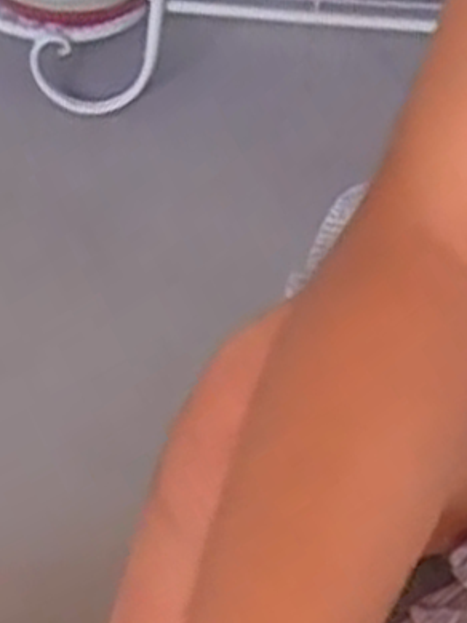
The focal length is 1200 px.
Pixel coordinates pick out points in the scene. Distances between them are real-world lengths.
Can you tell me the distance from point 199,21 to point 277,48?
0.263 feet

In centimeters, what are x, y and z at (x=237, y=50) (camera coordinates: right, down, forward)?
(0.3, -25.4, 119.5)

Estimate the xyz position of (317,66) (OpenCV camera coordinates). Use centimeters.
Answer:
(7.9, -23.5, 118.2)

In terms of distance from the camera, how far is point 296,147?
3.792ft

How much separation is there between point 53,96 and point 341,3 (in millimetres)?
296

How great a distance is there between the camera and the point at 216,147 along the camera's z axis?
1158 millimetres

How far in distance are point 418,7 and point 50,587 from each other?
2.305 ft

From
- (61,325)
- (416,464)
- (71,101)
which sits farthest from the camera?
(71,101)

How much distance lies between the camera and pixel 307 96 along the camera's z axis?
1.18 metres

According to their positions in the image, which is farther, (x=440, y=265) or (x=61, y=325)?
(x=61, y=325)

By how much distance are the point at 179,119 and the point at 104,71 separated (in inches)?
3.80

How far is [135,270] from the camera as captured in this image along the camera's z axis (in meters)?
1.10

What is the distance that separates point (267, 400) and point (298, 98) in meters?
0.88

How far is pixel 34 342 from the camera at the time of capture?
1.05m

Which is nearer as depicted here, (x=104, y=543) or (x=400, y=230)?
(x=400, y=230)

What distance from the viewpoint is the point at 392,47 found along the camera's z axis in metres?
1.20

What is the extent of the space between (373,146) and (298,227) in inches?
4.61

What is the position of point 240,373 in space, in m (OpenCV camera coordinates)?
(0.002, 0.022, 0.422)

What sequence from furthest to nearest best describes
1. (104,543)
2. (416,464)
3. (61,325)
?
(61,325) → (104,543) → (416,464)

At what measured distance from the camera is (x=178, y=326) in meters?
1.08

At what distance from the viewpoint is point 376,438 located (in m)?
0.32

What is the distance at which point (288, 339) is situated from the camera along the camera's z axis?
1.145ft
